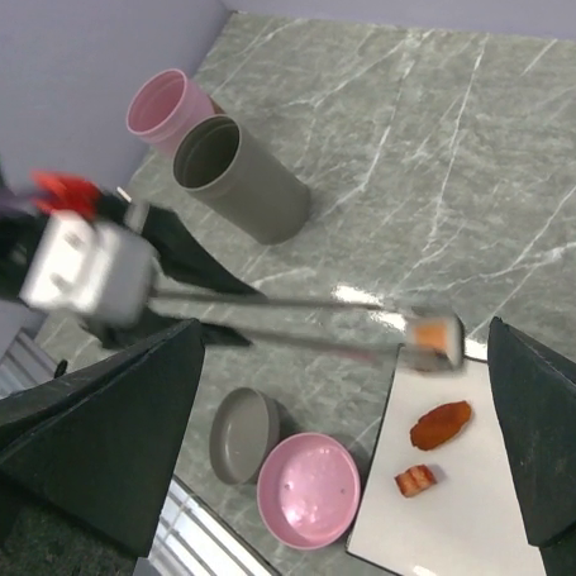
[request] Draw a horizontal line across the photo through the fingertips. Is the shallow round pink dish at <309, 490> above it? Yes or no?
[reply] No
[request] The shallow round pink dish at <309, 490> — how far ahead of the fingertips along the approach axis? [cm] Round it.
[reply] 8 cm
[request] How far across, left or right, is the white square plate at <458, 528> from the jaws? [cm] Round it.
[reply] 10 cm to the right
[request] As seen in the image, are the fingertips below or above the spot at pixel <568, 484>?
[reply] Above
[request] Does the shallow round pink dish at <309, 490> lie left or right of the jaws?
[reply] Left
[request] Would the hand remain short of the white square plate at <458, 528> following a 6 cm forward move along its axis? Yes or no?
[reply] No
